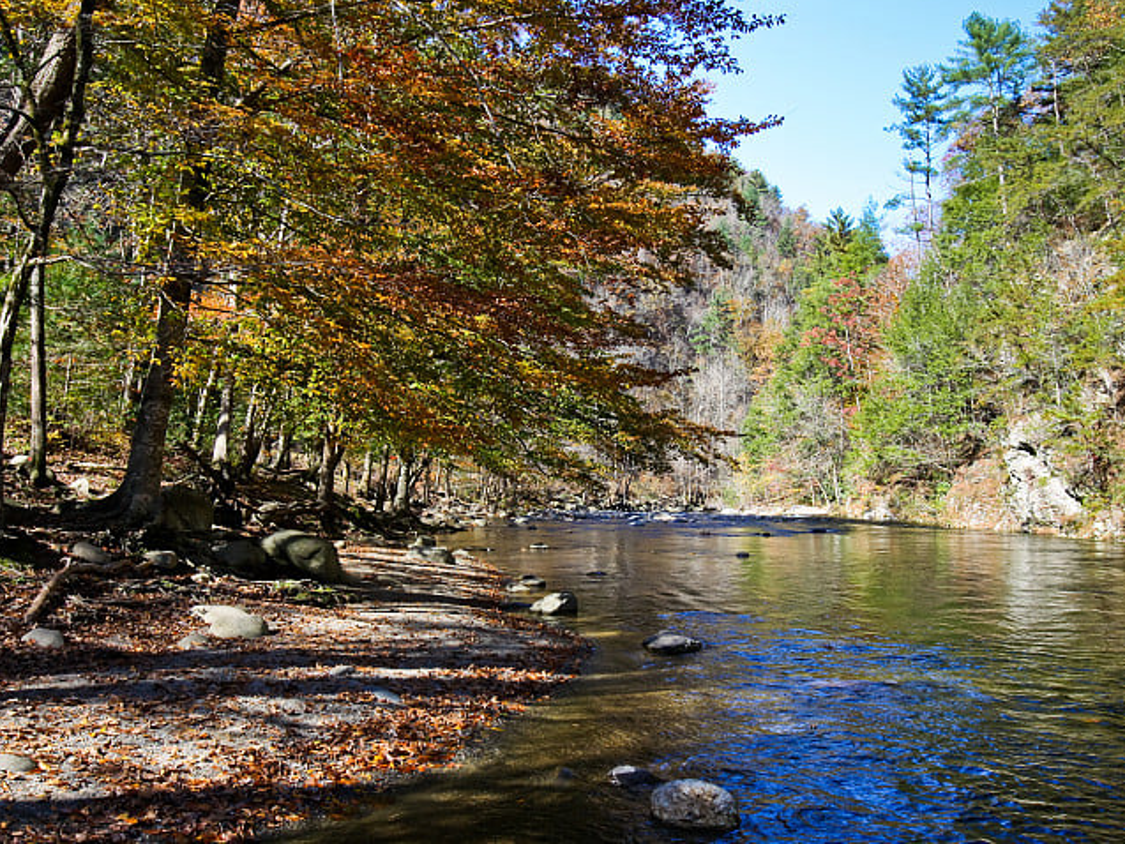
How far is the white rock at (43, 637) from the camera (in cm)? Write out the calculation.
Endpoints: (22, 636), (65, 642)
Actual size ≈ 38.4 cm
Apparent size = sqrt((65 - 22)^2 + (642 - 636)^2) = 43 px
Focal length ≈ 750 px
Distance = focal length * actual size / apparent size = 750 * 38.4 / 43 = 669.8 cm
